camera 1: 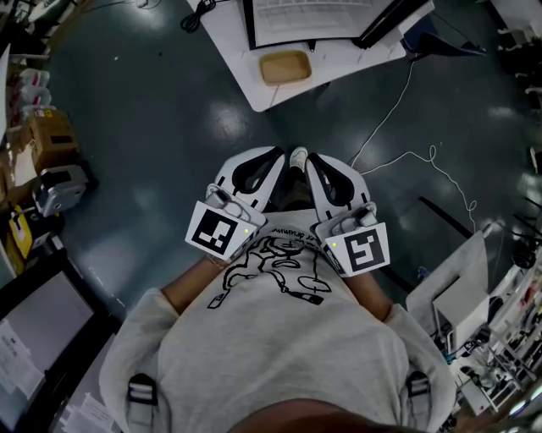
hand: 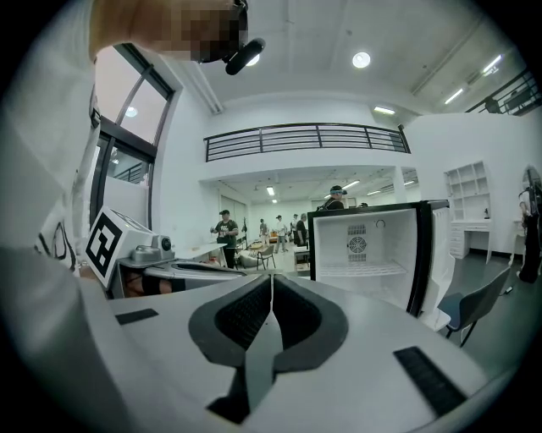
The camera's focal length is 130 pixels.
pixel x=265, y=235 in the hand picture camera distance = 4.9 m
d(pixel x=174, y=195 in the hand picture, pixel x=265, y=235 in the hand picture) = 3.4 m
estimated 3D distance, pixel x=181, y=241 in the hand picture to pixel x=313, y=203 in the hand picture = 4.8 m
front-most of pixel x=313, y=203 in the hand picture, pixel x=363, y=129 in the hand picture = Pixel x=363, y=129 in the hand picture
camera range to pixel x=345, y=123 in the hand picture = 2.8 m
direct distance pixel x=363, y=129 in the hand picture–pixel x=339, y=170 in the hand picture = 1.4 m
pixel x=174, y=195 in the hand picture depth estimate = 2.3 m
